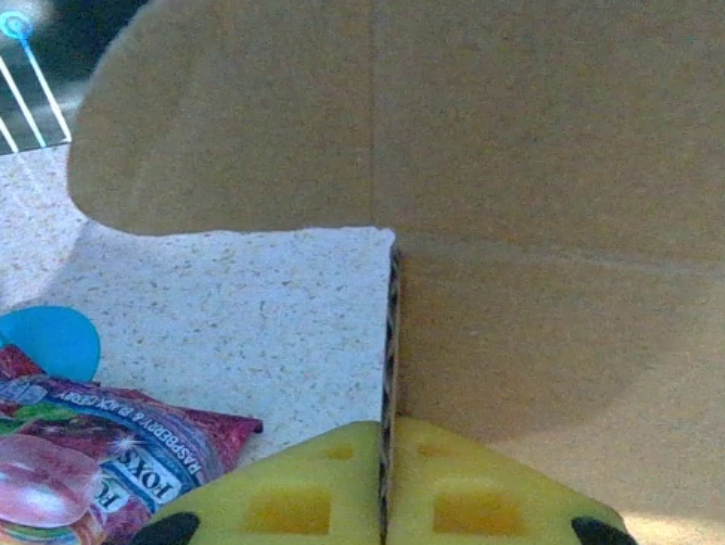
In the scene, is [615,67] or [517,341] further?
[517,341]

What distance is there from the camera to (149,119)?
69 millimetres

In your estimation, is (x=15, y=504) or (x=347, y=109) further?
(x=15, y=504)

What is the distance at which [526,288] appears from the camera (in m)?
0.076

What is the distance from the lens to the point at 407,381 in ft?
0.290

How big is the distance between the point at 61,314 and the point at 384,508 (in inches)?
11.43

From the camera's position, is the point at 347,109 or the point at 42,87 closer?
the point at 347,109

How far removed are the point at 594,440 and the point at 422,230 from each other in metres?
0.048

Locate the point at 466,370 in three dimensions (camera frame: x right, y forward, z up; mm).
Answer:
(15, 86, -14)

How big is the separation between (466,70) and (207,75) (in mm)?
29

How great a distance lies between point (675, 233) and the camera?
70 millimetres

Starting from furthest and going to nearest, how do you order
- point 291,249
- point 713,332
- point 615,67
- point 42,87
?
point 42,87, point 291,249, point 713,332, point 615,67

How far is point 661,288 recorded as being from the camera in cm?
7.5

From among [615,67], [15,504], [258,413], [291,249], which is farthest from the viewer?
[291,249]

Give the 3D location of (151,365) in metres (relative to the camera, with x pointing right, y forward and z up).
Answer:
(-0.103, 0.287, -0.045)

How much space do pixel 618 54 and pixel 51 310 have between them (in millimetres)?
318

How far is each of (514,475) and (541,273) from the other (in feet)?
0.083

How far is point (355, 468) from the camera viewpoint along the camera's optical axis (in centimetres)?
7.5

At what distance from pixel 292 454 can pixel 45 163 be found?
387mm

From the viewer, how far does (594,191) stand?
6.7 cm

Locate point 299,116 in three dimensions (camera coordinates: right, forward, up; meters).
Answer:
(-0.007, 0.067, 0.018)

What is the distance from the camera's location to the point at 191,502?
0.222 ft

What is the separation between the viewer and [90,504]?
0.681 feet
